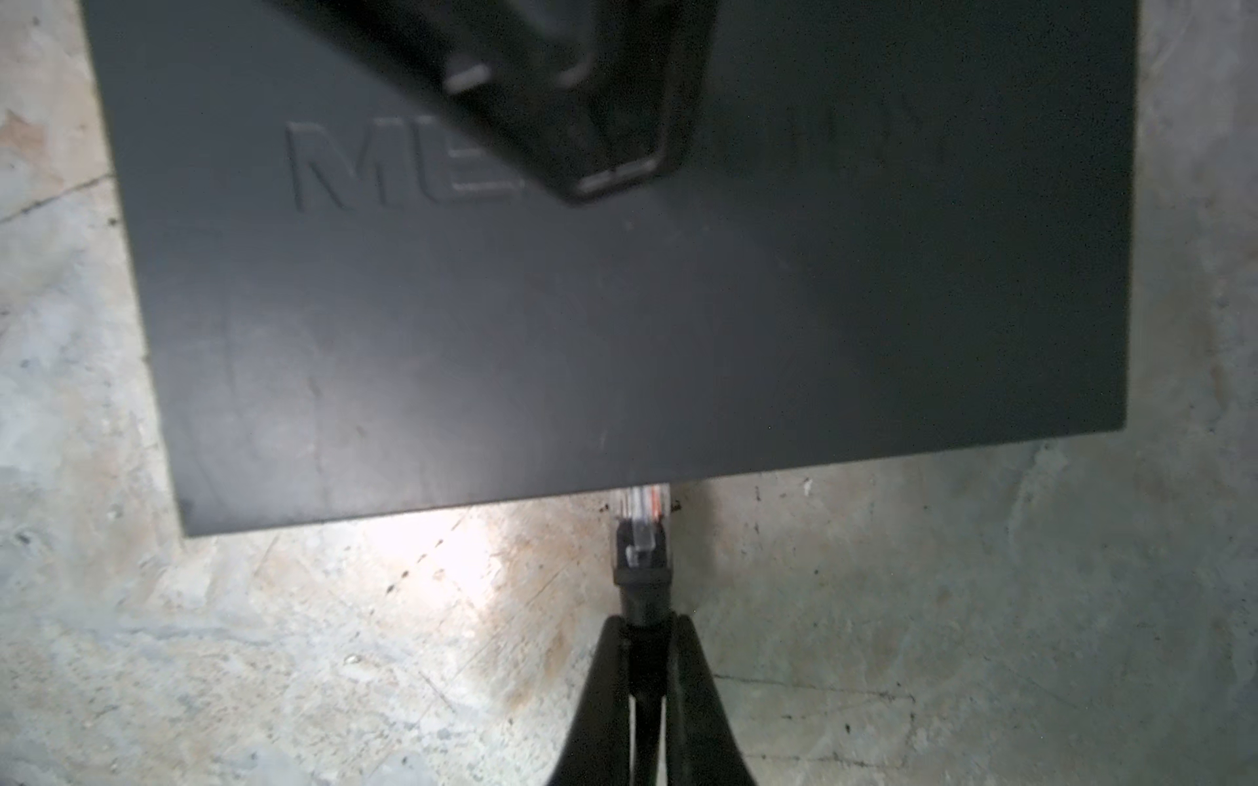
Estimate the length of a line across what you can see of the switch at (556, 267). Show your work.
Actual span: about 16.2 cm
Edges: (133, 267), (1130, 267)
Span in the image = 1130 - 133 = 997 px
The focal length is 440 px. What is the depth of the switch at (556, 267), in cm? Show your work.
Depth = focal length * actual span / span in the image = 440 * 16.2 / 997 = 7.1 cm
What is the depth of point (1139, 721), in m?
0.115
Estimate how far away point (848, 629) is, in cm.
10.6
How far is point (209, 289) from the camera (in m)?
0.066
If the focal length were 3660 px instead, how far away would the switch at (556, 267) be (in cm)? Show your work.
Depth = focal length * actual span / span in the image = 3660 * 16.2 / 997 = 59.5 cm
